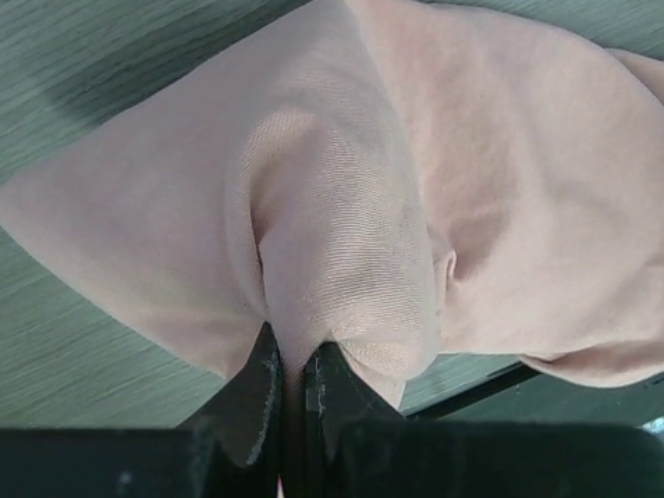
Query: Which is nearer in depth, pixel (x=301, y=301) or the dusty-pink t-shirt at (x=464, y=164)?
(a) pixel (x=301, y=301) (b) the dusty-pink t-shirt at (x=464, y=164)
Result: a
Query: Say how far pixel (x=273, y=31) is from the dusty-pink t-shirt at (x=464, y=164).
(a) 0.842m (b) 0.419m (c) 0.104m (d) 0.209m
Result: c
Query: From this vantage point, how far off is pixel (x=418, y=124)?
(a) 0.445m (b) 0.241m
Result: b
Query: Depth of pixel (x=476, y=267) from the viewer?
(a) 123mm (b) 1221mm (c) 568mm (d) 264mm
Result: d
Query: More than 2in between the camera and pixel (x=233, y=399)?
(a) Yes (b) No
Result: a
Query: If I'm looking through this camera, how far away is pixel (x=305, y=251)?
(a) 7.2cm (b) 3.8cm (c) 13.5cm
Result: c
